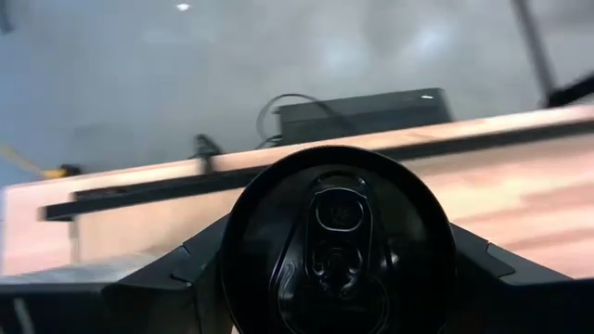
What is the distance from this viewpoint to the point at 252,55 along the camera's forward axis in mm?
1413

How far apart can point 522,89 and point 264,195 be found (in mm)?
1702

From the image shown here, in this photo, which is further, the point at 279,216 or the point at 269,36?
the point at 269,36

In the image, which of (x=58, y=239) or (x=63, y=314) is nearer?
(x=63, y=314)

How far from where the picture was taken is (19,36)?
1442mm

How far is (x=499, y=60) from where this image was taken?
139.7 cm

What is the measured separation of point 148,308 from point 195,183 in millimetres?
241

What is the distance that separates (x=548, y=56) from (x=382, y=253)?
184.1cm

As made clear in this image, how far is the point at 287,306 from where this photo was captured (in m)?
0.073

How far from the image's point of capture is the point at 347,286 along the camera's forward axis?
0.070 meters

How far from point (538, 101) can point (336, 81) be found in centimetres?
92.9

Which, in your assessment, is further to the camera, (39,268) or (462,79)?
(462,79)

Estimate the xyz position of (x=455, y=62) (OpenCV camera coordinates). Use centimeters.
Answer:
(73.2, -50.2, 139.7)

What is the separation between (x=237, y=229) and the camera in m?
0.076

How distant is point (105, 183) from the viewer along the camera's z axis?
0.402m

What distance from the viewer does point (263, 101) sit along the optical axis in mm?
1371

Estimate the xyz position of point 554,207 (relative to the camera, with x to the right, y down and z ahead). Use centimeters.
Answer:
(34.7, 5.1, 40.3)
